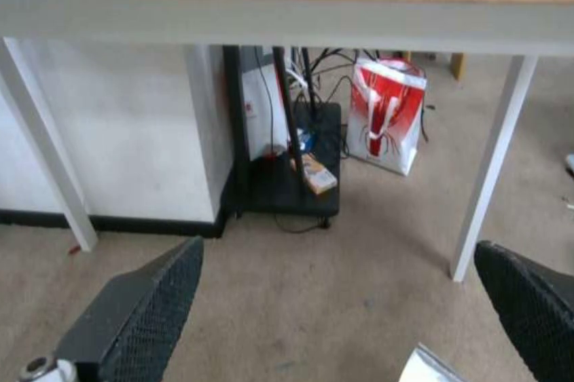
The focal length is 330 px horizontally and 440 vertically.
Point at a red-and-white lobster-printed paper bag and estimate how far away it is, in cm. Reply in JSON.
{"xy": [388, 87], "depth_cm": 128.6}
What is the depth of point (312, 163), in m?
1.27
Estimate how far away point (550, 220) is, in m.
1.24
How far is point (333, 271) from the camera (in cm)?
106.8
